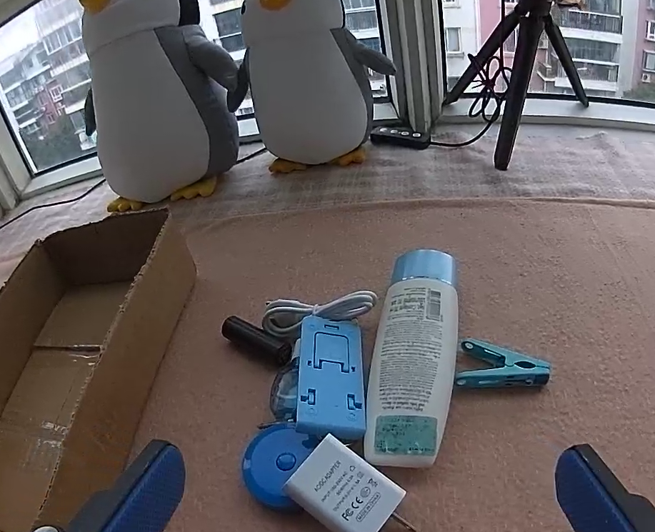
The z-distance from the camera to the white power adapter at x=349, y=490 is 0.18 meters.
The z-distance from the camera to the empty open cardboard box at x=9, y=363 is 0.31 meters.
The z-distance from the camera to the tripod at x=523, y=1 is 0.35 meters.
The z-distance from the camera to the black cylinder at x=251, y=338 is 0.28 meters.
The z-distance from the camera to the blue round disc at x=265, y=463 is 0.21 meters.
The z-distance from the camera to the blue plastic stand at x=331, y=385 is 0.23 meters.
